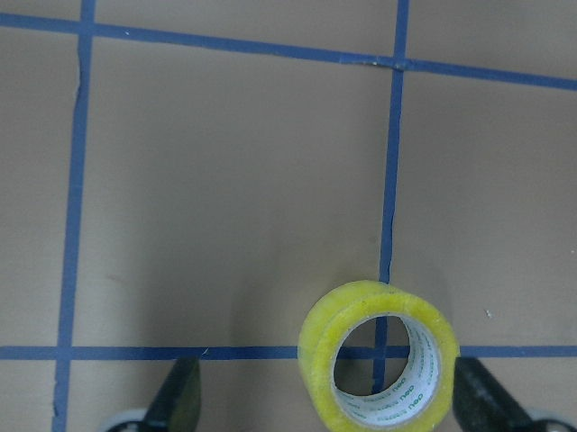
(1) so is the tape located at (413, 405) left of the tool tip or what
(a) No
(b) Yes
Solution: a
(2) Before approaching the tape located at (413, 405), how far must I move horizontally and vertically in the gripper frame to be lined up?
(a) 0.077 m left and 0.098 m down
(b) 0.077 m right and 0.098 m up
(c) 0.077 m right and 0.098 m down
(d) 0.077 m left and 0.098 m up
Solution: c
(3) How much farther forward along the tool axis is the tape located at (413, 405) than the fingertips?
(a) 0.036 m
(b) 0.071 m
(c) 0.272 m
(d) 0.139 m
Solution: d
